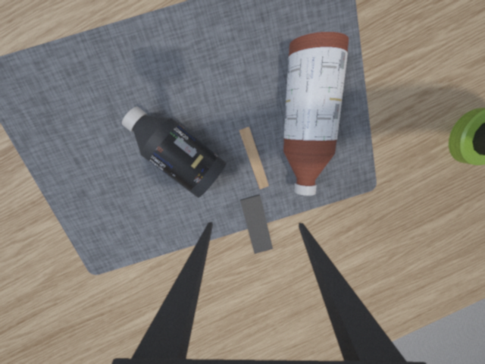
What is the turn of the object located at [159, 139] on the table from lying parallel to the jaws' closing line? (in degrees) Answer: 41
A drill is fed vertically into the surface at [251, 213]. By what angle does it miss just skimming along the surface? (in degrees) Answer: 90
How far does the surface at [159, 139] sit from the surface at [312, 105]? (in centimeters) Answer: 18.4
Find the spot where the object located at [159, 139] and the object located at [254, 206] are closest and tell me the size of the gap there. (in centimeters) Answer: 5.9
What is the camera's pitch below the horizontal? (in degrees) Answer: 74
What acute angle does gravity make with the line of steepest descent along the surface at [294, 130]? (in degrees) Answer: 33
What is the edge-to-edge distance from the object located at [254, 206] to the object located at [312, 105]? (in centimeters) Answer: 5.4
